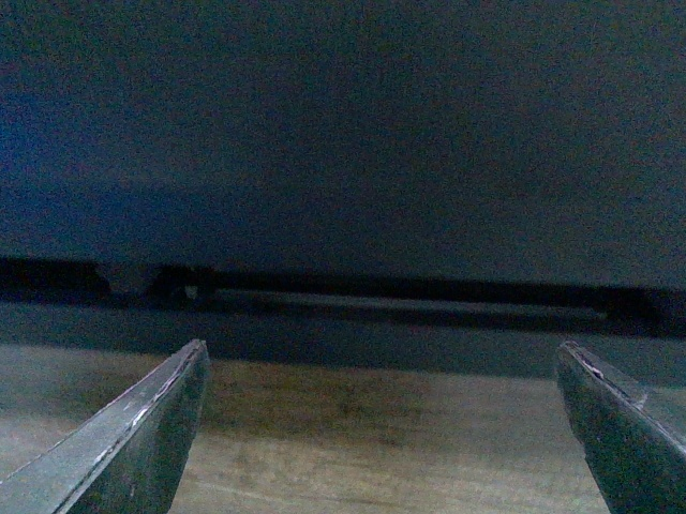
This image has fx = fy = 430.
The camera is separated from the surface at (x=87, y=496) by 61 mm.
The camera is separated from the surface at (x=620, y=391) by 80 mm.
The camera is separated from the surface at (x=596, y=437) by 86 mm.
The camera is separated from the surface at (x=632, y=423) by 77 mm.
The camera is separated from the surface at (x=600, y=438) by 85 mm.
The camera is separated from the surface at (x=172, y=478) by 85 mm.
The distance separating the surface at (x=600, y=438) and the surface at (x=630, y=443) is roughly 8 mm.
